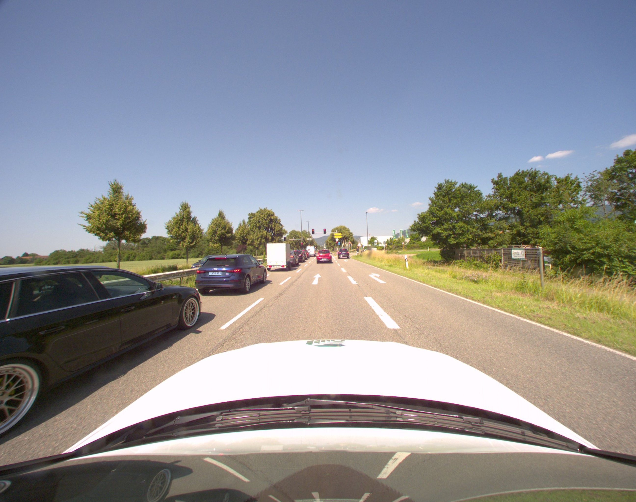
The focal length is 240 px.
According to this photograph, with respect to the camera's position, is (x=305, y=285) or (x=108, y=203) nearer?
(x=305, y=285)

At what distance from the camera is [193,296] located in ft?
16.2

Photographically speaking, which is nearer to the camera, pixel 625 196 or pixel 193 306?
pixel 193 306

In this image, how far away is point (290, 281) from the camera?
11735 millimetres

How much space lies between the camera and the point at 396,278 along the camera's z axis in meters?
12.1

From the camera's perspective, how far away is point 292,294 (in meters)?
8.36

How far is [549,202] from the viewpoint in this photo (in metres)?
23.7

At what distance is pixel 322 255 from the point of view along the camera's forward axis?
26238mm

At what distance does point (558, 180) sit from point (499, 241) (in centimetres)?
1076

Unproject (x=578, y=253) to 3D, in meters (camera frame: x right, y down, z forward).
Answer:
(13.75, 0.19, 12.79)

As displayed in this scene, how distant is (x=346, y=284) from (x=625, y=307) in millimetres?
7554

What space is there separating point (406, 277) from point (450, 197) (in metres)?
17.4

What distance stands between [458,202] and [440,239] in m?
4.36

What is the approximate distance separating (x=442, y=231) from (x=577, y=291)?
63.7 ft

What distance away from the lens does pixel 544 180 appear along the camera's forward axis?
25404 mm

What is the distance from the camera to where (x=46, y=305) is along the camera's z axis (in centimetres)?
320

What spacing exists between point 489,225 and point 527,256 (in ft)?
34.4

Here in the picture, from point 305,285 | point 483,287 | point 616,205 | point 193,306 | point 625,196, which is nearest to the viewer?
point 193,306

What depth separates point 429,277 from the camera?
1182 cm

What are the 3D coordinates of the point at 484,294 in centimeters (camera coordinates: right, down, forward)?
(509, 140, 746)

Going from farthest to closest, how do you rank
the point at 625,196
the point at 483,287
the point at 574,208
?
1. the point at 625,196
2. the point at 574,208
3. the point at 483,287

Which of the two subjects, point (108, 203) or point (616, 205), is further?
point (616, 205)

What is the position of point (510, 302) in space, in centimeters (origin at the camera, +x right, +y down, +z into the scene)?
(492, 136, 624)
